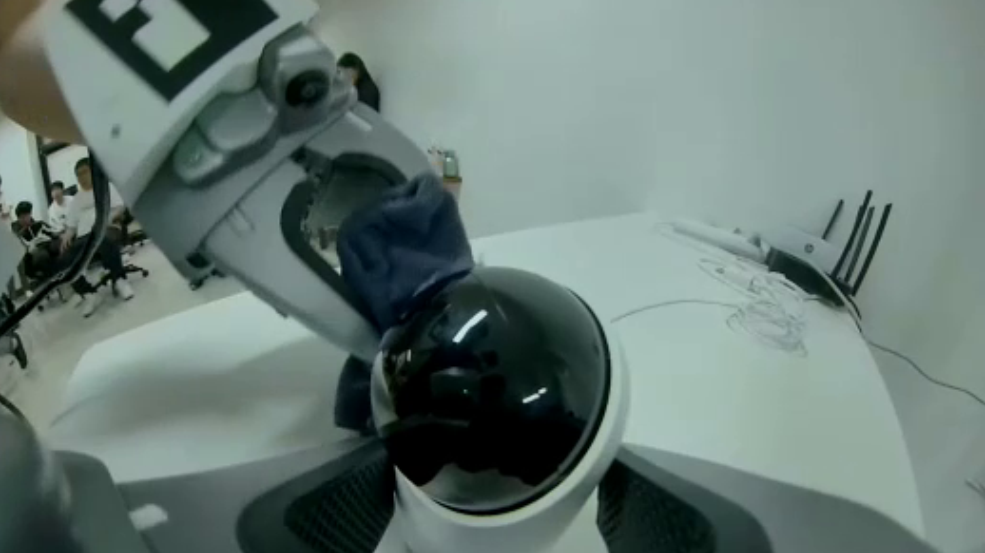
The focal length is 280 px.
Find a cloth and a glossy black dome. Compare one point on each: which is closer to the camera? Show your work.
Cloth: at (404, 244), depth ≈ 11.0 cm
Glossy black dome: at (493, 382), depth ≈ 5.7 cm
Comparison: 5.7 < 11.0
Answer: glossy black dome
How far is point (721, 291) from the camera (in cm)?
35.1
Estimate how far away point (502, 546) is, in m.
0.06
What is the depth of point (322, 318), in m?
0.10
